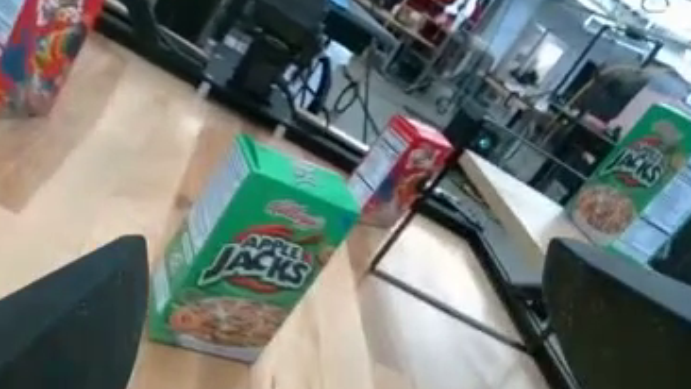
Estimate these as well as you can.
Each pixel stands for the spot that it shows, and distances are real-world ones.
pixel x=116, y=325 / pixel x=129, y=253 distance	1 centimeter
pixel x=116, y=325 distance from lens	9 centimeters
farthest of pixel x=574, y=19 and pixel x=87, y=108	pixel x=574, y=19
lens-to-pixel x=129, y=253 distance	10 centimeters
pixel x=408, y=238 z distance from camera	73 centimeters
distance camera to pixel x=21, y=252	32 centimeters
